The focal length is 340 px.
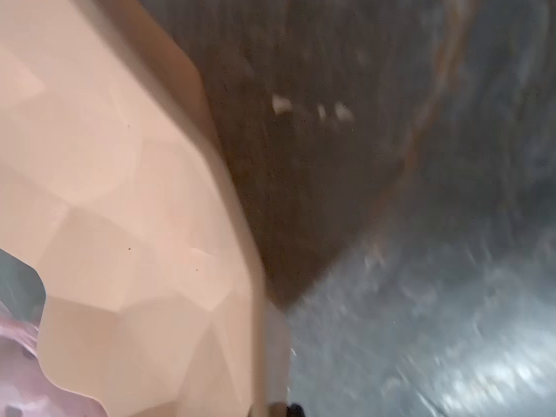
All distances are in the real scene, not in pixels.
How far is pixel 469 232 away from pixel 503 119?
0.098ft

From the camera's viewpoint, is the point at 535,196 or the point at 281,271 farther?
the point at 281,271

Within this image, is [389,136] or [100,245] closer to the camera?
[389,136]

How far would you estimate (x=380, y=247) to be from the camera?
0.115 metres

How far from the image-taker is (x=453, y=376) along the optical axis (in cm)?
11.2

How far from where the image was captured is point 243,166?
5.61 inches

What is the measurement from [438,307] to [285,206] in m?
0.064

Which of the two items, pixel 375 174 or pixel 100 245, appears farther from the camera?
pixel 100 245

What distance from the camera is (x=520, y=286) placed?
3.62 inches

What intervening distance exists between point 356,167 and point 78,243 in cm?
16.4

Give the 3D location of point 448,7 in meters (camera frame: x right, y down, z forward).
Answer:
(0.042, -0.046, 0.085)

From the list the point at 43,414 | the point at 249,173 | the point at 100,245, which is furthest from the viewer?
the point at 43,414

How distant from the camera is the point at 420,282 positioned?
0.109 m

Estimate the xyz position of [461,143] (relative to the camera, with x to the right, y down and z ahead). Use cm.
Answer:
(4.9, -1.6, 9.1)

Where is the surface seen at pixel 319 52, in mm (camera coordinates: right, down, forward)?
(13, -45, 108)

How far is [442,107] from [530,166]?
25 millimetres

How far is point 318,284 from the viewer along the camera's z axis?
0.137 meters

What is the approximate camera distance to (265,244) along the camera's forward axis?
14.9 centimetres

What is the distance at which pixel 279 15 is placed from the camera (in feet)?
0.369

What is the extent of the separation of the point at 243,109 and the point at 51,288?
152 millimetres

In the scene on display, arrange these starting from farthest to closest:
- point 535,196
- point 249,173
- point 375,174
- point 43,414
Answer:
point 43,414
point 249,173
point 375,174
point 535,196

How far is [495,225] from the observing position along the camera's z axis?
91 mm

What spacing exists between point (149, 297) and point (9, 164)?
0.324 feet
